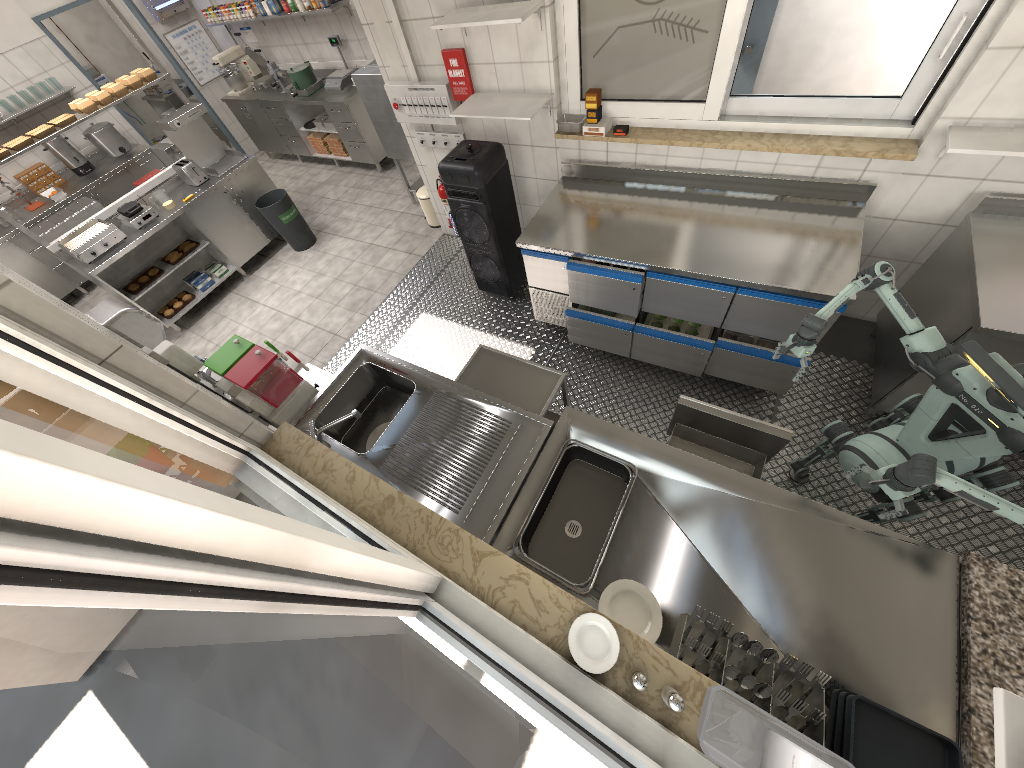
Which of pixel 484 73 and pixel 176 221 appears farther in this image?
pixel 176 221

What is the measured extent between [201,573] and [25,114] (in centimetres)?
744.8

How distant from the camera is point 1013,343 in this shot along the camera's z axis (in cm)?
149.7

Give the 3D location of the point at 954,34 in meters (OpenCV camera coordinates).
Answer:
(1.833, -1.448, 1.530)

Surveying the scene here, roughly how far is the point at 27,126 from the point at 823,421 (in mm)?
8573

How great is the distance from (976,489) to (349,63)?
654.3 cm

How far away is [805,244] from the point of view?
1.90 m

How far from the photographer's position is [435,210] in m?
3.82

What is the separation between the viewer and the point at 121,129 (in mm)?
5002

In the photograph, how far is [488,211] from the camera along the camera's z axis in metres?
2.59

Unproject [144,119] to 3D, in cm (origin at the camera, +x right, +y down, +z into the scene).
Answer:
(-693.3, -499.0, 696.5)

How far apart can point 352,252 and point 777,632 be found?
4.61 meters

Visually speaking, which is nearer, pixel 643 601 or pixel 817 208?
pixel 643 601

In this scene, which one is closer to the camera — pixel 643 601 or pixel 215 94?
pixel 643 601

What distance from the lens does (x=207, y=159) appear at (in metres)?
3.94

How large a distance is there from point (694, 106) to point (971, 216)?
1449mm

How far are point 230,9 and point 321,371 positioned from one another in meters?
5.72

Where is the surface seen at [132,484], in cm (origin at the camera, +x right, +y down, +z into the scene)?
(-37.0, 9.8, 36.0)

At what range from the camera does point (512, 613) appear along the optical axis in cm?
103.8

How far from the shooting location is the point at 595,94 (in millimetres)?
2247

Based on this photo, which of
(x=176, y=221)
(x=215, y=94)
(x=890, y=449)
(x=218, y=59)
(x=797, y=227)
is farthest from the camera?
(x=215, y=94)

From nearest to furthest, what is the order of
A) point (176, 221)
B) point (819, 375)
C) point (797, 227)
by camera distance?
point (797, 227), point (819, 375), point (176, 221)

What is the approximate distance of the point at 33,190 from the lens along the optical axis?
4.43m
